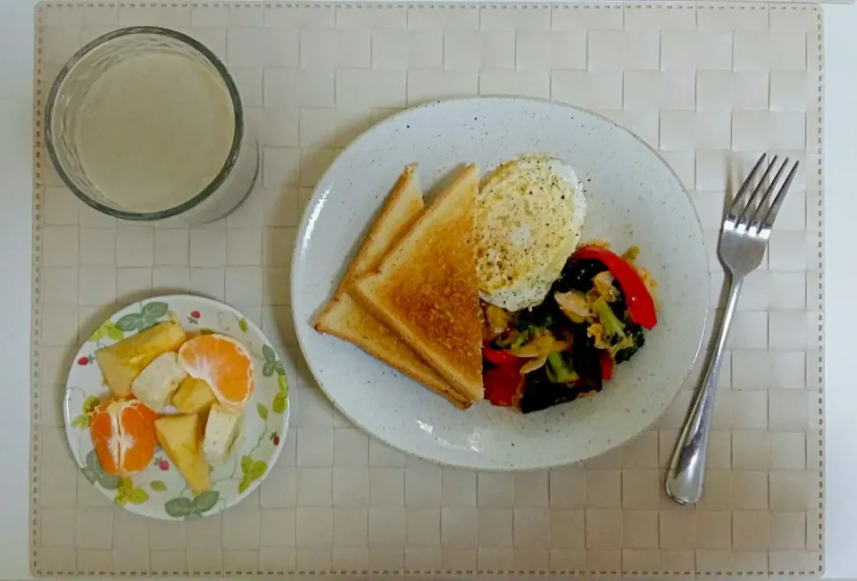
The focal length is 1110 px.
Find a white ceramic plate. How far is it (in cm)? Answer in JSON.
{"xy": [610, 215], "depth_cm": 59.3}
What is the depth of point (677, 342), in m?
0.586
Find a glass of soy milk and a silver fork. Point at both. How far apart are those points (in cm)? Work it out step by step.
Glass of soy milk: pixel (150, 128), depth ≈ 56.0 cm
Silver fork: pixel (737, 263), depth ≈ 60.2 cm
Difference in the image plane ≈ 31.5 cm
Depth difference = 60.2 - 56.0 = 4.2 cm
Distance = √(difference in the image plane² + depth difference²) = √(31.5² + 4.2²) = 31.8 cm
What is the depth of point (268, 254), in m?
0.607
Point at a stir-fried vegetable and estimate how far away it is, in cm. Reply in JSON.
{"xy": [569, 333], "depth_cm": 58.4}
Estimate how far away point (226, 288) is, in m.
0.608
